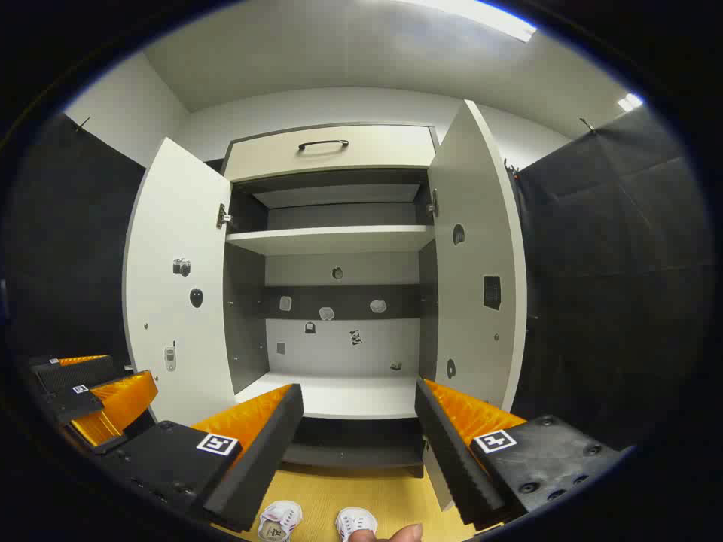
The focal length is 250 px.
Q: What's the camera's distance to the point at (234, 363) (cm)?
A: 49.3 cm, roughly.
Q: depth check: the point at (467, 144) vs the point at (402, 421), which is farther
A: It's the point at (402, 421).
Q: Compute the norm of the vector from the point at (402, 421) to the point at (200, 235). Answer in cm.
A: Around 81.2 cm, point to point.
